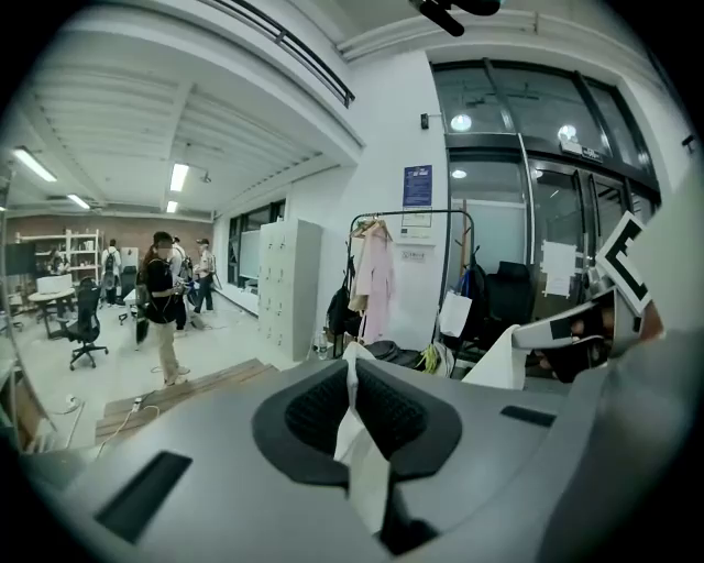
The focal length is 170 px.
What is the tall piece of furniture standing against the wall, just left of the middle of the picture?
A light-coloured locker cabinet
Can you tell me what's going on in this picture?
A fisheye view past a gripper's dark jaws shows a bright indoor workspace with several people standing on the left and a rack of hanging clothes near glass doors.
How far apart, point to point, are the spot at pixel (207, 342) and the pink garment at pixel (373, 280) (m)? Roughly is fine. Leave out the unit.
2.7
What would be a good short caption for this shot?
Gripper's-eye view of a busy workspace
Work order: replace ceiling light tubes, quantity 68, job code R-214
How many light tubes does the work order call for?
The work order calls for 68 light tubes.
